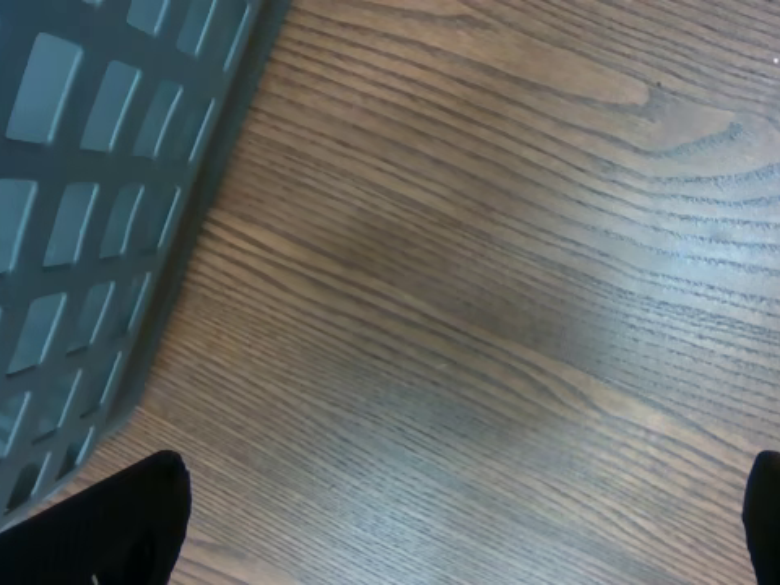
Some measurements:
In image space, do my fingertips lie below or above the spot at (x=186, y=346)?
below

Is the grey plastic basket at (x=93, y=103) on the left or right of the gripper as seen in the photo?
left

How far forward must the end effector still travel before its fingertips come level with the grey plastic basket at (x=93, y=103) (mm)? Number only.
82

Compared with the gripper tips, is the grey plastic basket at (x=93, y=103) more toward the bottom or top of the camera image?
top

